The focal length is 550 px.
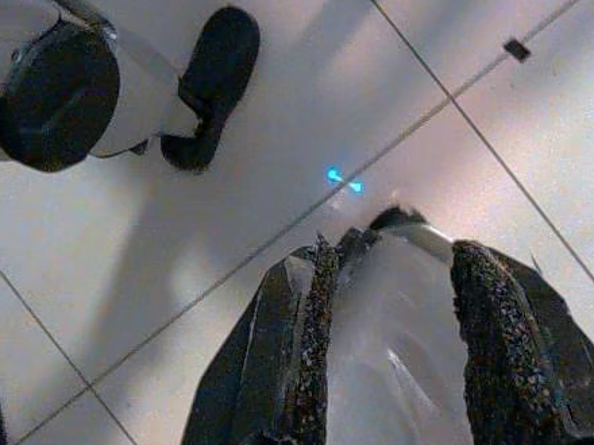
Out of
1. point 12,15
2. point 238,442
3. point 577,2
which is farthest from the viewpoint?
point 577,2

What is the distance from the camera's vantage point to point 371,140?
61.4cm

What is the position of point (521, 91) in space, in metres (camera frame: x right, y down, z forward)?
(0.248, -0.146, 0.577)

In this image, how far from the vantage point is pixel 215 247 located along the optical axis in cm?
67.1

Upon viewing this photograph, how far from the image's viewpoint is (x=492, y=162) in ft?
1.930

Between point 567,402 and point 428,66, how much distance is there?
57.3cm

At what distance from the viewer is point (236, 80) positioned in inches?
24.01

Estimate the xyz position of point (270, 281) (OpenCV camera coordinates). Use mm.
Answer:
(-4, 10, 95)

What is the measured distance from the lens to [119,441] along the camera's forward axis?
766 mm

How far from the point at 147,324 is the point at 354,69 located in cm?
40.3

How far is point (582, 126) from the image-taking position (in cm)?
56.7

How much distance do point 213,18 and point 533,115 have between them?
0.371 metres

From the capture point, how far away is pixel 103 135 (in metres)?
0.367

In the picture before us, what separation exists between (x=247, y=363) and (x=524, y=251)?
0.573 meters

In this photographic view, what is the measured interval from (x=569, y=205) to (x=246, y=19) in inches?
16.23

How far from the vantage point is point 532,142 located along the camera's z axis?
0.578m

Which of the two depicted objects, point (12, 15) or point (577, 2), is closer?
point (12, 15)

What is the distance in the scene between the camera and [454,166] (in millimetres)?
596

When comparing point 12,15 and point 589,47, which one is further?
point 589,47

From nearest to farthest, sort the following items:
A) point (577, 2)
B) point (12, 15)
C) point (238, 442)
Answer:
point (238, 442) < point (12, 15) < point (577, 2)

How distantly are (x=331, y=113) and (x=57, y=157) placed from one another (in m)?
0.359

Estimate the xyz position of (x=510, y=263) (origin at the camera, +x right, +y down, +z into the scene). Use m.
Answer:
(0.041, 0.008, 0.101)

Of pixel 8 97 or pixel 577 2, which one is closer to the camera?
pixel 8 97
